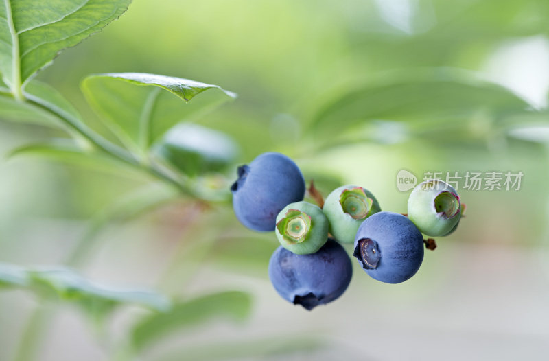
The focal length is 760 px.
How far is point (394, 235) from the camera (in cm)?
11.9
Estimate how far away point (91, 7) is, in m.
0.131
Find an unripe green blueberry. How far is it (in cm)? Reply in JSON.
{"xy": [348, 211], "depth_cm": 12.7}
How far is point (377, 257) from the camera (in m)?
0.120
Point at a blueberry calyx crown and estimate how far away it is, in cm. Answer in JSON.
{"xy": [294, 226], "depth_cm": 12.3}
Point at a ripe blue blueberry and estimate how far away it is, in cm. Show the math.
Location: (311, 274)
Endpoints: (270, 278), (352, 270)
Size in the image = sqrt((352 - 270)**2 + (278 - 270)**2) = 82 px
True size ~ 1.4 cm
Depth = focal length * true size / size in the image = 760 * 1.4 / 82 = 13.0 cm
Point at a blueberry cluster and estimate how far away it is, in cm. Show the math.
Location: (333, 226)
Endpoints: (237, 216), (451, 233)
Size in the image = sqrt((451 - 237)**2 + (233 - 216)**2) = 215 px
True size ~ 3.6 cm
Depth = focal length * true size / size in the image = 760 * 3.6 / 215 = 12.7 cm
